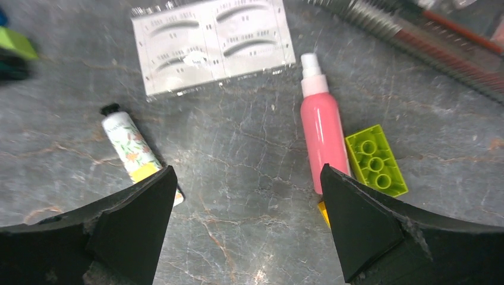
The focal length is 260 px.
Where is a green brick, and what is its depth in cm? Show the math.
Pixel: (373, 162)
Endpoints: (354, 174), (393, 157)
Span in pixels = sqrt((393 - 354)^2 + (174 - 157)^2) = 43 px
Actual span: about 3.6 cm
Distance = focal length * actual span / span in pixels = 260 * 3.6 / 43 = 21.8 cm
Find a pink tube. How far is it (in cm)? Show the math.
Pixel: (321, 120)
Endpoints: (303, 125), (339, 118)
Span in pixels = sqrt((339 - 303)^2 + (125 - 118)^2) = 37 px
Actual span: about 3.1 cm
Distance = focal length * actual span / span in pixels = 260 * 3.1 / 37 = 21.8 cm
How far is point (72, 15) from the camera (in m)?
0.27
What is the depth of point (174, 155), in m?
0.26
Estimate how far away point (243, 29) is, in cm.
25.3
